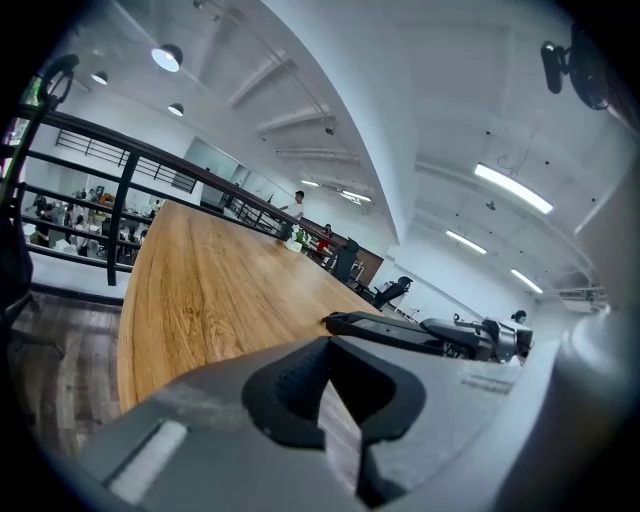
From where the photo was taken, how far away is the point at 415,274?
4.494 m

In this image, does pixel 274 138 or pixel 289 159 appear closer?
pixel 274 138

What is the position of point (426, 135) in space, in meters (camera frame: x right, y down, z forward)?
(1.858, -2.228, 1.944)

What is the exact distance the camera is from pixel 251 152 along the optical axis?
4.895 m

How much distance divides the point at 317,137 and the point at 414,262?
4.970m

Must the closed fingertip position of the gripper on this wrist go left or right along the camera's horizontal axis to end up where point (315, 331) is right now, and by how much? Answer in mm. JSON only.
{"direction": "left", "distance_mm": 27}

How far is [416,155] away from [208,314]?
3.832 metres

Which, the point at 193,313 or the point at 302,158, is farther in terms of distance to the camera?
the point at 302,158

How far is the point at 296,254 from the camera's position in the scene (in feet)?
3.633

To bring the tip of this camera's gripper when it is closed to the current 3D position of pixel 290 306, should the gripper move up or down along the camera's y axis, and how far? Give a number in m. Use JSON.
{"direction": "down", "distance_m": 0.081}

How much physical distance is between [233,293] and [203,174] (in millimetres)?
912

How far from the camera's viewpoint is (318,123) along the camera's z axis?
3173 millimetres

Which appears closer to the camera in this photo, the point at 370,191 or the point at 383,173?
the point at 383,173

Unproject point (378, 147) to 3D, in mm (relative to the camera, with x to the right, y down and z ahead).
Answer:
(724, -1462, 1648)

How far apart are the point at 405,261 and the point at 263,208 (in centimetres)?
485.1

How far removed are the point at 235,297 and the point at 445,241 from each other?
18.914ft

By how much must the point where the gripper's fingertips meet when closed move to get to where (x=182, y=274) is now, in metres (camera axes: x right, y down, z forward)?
(-0.316, -0.020, 0.152)

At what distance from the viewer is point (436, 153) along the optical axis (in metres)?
2.165

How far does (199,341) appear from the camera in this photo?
0.171 meters

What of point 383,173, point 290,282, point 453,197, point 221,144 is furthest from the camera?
point 221,144

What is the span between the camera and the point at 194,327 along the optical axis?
18.4cm

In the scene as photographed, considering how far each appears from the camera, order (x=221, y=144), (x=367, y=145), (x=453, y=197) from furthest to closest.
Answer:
(x=221, y=144)
(x=453, y=197)
(x=367, y=145)

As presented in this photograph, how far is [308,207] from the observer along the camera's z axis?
6299 millimetres

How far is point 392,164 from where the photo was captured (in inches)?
82.14

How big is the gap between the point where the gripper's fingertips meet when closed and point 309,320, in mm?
319

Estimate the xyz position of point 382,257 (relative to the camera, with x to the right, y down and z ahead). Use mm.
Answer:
(2070, -64, 5058)

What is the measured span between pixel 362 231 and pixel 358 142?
4.142m
